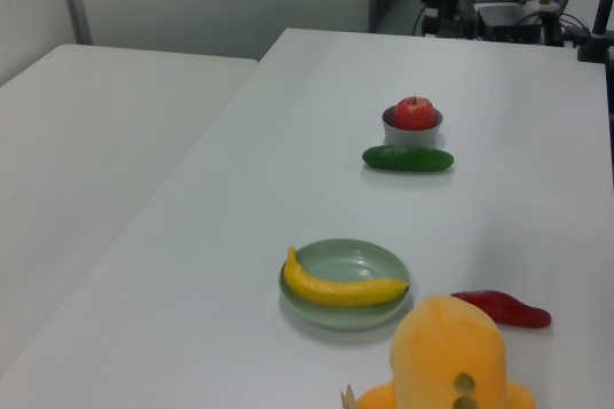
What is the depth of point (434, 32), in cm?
97.0
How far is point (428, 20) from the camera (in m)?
0.96
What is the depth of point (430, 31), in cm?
96.7
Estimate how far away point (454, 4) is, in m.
1.03
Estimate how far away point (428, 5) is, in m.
0.94
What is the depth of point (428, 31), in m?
0.97
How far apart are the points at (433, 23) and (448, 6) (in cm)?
10.0
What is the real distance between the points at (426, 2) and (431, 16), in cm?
2.8
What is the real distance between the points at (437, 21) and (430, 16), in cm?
1.3
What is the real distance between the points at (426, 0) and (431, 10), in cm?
2.4
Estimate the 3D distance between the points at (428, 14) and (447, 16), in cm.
10.3
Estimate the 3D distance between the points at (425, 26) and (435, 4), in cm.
4.3
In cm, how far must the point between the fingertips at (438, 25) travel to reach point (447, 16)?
4.4
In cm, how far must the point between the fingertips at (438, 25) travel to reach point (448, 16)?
4.4
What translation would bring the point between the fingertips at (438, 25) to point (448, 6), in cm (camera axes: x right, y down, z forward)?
2.2, -3.5, 2.3
